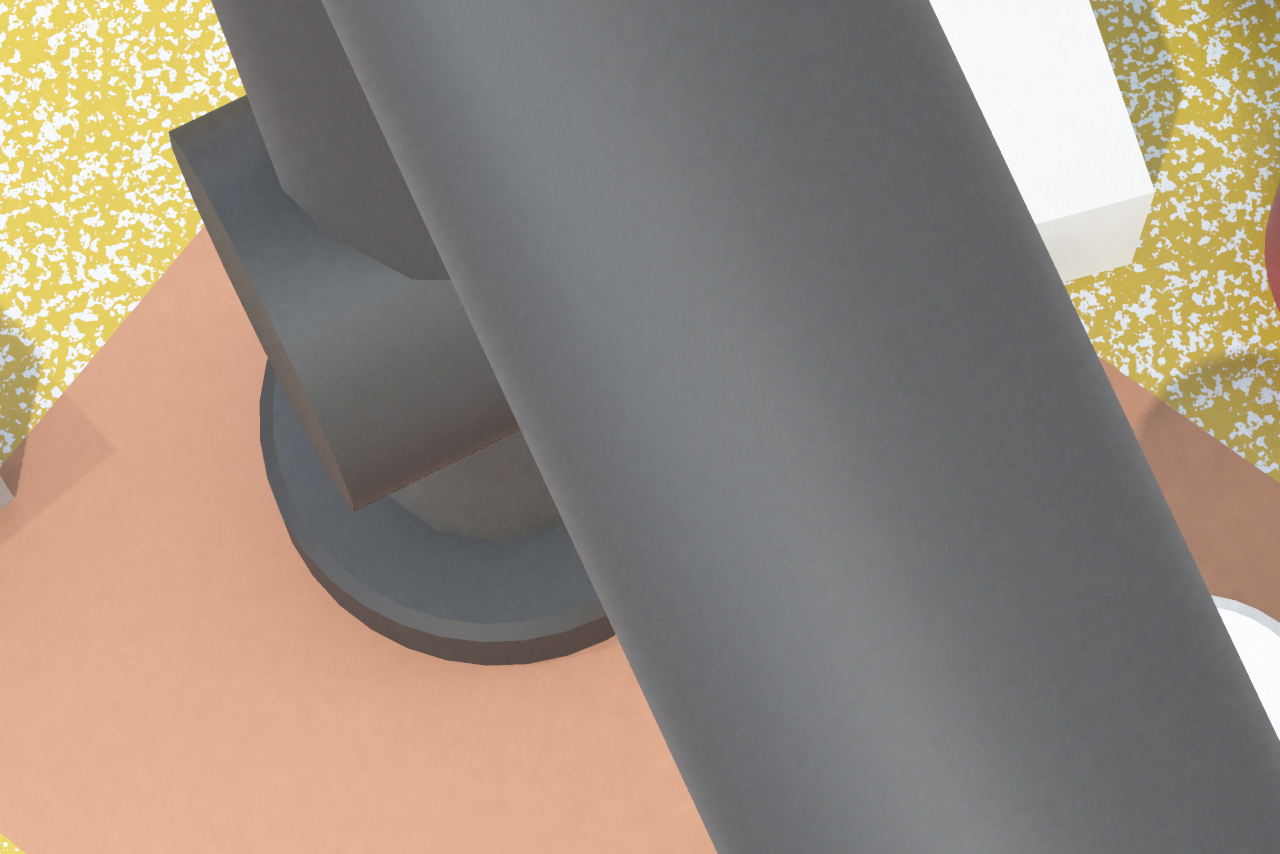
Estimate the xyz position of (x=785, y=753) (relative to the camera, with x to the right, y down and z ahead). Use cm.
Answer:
(1.9, 4.2, 48.5)

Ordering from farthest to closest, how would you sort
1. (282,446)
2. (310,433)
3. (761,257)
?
(282,446)
(310,433)
(761,257)

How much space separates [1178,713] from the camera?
1.589 ft

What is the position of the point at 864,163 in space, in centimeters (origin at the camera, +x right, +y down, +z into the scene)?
(2.9, -3.4, 48.4)

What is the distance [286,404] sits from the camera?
3.371 feet

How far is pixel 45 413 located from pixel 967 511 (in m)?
0.62

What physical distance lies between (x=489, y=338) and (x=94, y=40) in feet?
2.02

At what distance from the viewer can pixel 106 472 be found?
1059mm

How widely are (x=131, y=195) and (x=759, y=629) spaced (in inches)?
24.77

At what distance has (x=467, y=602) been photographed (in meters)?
1.01

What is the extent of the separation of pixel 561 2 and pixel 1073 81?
56.1 centimetres

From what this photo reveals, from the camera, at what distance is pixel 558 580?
1.01 m

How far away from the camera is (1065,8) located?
40.72 inches

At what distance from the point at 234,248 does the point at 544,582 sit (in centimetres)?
20.1

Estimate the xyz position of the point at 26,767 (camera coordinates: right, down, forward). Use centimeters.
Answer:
(-16.8, 9.3, 103.4)

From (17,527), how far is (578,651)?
0.16 m

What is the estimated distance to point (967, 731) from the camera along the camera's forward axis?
476 mm

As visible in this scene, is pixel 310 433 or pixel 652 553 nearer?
pixel 652 553

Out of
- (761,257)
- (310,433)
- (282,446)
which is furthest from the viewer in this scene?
(282,446)

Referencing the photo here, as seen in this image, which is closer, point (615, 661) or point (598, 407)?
point (598, 407)

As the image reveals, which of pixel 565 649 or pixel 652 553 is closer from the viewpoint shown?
pixel 652 553

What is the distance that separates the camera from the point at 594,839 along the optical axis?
1026 millimetres

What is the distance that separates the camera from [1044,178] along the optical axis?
1020mm
